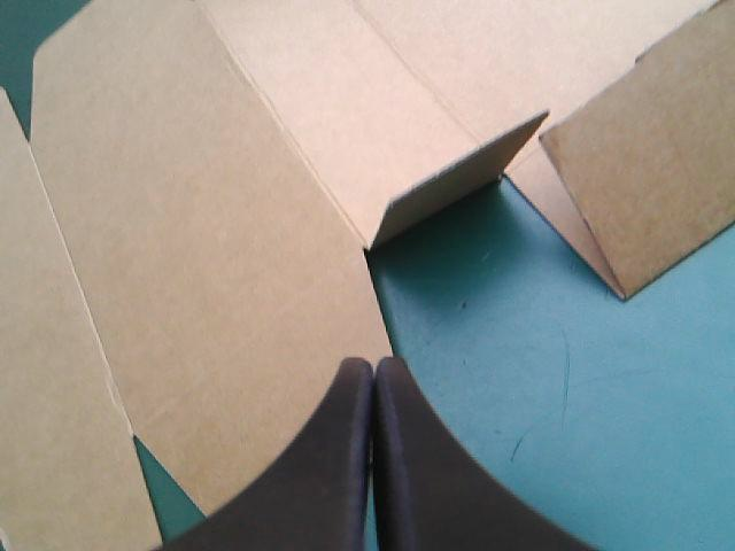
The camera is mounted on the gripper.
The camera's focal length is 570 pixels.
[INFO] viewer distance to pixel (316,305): 35 cm
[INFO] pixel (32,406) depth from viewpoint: 37 cm
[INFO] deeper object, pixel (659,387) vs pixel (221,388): pixel (221,388)
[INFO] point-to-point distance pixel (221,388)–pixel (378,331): 10 cm
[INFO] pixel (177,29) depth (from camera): 48 cm
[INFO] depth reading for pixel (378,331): 33 cm
